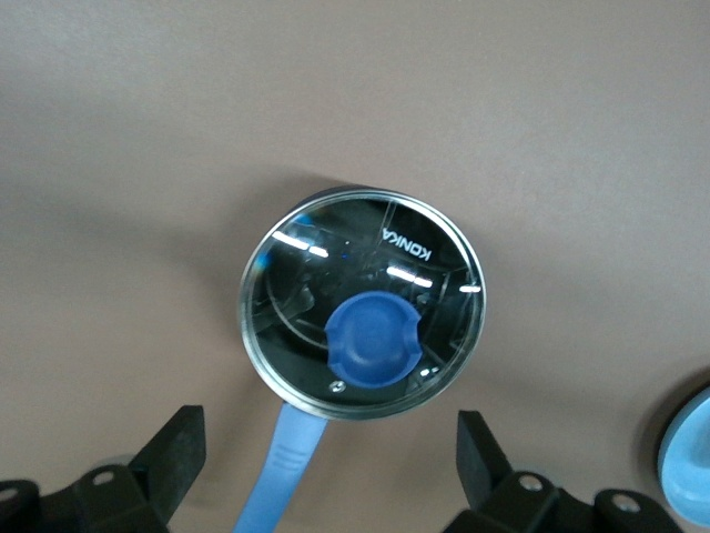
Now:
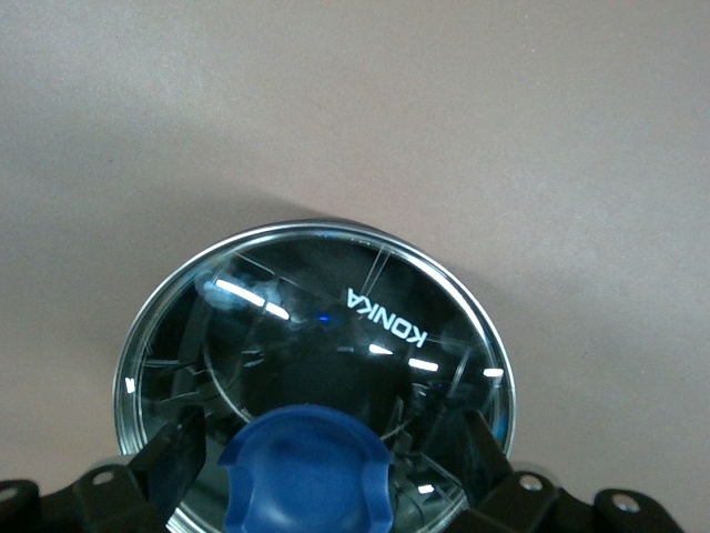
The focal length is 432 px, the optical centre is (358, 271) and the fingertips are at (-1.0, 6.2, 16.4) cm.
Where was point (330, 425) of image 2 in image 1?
[384, 302]
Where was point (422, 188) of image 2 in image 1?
[413, 159]
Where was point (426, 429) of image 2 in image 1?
[425, 328]
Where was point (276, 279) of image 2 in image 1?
[318, 230]
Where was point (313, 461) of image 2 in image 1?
[374, 325]
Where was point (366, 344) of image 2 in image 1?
[385, 269]
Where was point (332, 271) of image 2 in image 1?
[355, 222]
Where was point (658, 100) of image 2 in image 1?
[572, 87]
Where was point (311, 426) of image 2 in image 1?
[374, 304]
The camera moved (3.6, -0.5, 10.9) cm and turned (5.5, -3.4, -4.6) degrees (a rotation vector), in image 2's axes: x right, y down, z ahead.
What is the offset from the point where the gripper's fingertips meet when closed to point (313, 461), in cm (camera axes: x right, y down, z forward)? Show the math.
In image 1: (374, 325)
Lens distortion: small
With the camera's turn undone = (374, 325) rotated by (-5.5, 3.4, 4.6) degrees = (394, 370)
Shift in y = 370 − 461 = -91 px
Pixels from centre = 370 − 271 = 99 px
Depth = (focal length × move down − pixels from centre × move ahead) ÷ shift = (432 × (-0.5) − 99 × 10.9) ÷ (-91) = (-216 − 1079.1) ÷ (-91) = -1295.1 ÷ (-91) = 14.2 cm
Right of the camera = (x − centre x) × depth ÷ focal length = (313 − 358) × 14.2 ÷ 432 = -1.5 cm
Down from the camera = (y − centre y) × depth ÷ focal length = (461 − 271) × 14.2 ÷ 432 = 6.2 cm
Offset = (right, down, depth) − fingertips = (-1.5, 6.2, 14.2) − (-1.0, 6.2, 16.4) = (-0.5, 0.0, -2.2) cm
Between the fingers? yes
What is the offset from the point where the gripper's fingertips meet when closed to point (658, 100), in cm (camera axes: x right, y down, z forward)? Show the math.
In image 1: (572, 87)
Lens distortion: small
With the camera's turn undone = (572, 87) rotated by (-5.5, 3.4, 4.6) degrees = (610, 148)
Shift in x = 610 − 658 = -48 px
Pixels from centre = 610 − 358 = 252 px
Depth = (focal length × move right − pixels from centre × move ahead) ÷ shift = (432 × 3.6 − 252 × 10.9) ÷ (-48) = (1555.2 − 2746.8) ÷ (-48) = -1191.6 ÷ (-48) = 24.8 cm
Right of the camera ≈ 17.5 cm
Down from the camera ≈ -9.9 cm
Offset = (right, down, depth) − fingertips = (17.5, -9.9, 24.8) − (-1.0, 6.2, 16.4) = (18.5, -16.1, 8.4) cm
Between the fingers? no
